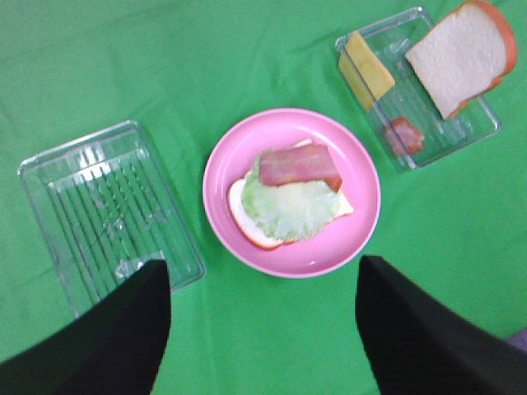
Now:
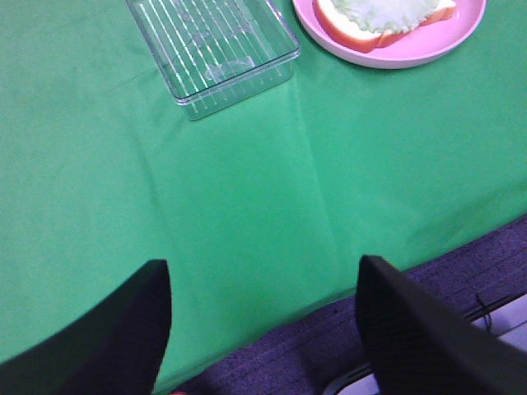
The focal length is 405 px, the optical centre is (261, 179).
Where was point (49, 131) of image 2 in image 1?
out of view
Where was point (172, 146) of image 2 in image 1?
hidden
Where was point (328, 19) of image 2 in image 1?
[238, 221]
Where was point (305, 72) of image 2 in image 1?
[214, 268]
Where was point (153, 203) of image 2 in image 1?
out of view
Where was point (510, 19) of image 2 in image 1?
[402, 217]
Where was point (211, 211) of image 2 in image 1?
out of view
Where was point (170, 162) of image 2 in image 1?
hidden
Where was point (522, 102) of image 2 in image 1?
hidden
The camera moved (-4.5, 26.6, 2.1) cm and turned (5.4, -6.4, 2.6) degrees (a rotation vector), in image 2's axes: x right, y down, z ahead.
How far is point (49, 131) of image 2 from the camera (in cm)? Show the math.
In image 1: out of view, so can't triangulate
Depth ≈ 41.9 cm
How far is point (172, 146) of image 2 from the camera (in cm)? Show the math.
In image 1: hidden, so can't triangulate
Depth ≈ 41.1 cm
